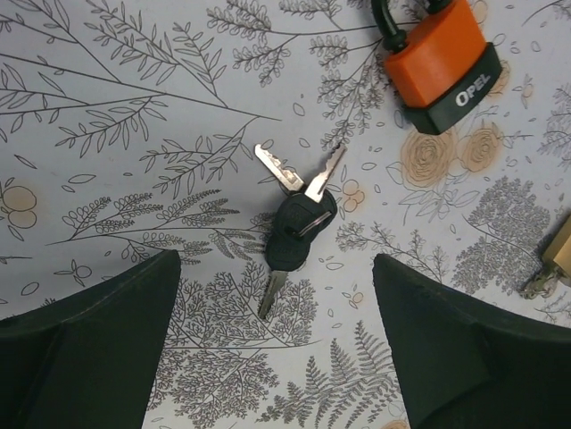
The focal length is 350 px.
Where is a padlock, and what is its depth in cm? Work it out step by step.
Position in the image: (442, 67)
Endpoints: (388, 74), (482, 35)
Size in the image = √((482 − 388)² + (74 − 35)²) = 102 px
Actual size ≈ 4.4 cm
Distance from the camera = focal length × actual size / size in the image = 350 × 4.4 / 102 = 15.1 cm
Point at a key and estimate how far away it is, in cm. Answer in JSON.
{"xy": [556, 273], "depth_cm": 27.5}
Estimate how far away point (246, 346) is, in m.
0.192
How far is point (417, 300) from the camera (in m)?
0.101
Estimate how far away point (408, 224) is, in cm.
20.6
